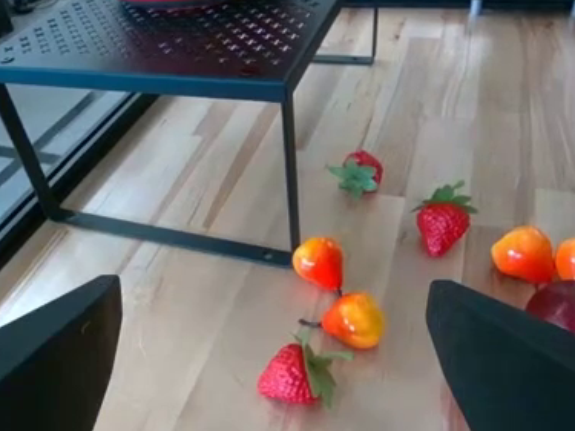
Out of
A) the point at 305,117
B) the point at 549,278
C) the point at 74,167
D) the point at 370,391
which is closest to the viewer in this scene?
the point at 370,391

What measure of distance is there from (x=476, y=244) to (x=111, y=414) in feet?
0.839

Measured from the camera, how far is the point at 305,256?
0.318 meters

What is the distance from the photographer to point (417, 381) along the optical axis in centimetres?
27.5

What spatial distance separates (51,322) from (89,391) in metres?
0.016

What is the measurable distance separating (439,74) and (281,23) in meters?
0.271

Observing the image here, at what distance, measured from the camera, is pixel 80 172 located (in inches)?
16.95

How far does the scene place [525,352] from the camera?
81 mm

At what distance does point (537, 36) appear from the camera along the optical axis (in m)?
0.576

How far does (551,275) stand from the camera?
1.030 feet

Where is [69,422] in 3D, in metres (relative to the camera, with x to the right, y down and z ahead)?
(-0.035, 0.034, 0.076)

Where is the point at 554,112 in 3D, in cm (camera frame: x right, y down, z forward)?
(23.2, -9.0, 46.0)

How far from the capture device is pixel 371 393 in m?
0.270

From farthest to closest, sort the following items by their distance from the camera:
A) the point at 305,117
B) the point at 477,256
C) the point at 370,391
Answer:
the point at 305,117 → the point at 477,256 → the point at 370,391

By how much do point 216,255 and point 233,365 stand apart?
0.092 m

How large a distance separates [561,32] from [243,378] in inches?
20.79

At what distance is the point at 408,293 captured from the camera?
1.049 feet

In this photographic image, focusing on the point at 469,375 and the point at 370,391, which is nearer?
the point at 469,375

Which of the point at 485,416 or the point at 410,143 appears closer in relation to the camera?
the point at 485,416

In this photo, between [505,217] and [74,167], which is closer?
[505,217]

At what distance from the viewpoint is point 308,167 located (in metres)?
0.426

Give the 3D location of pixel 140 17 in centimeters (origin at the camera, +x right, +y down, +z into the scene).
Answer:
(-10.4, -14.0, 34.2)

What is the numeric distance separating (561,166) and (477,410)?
36.5cm
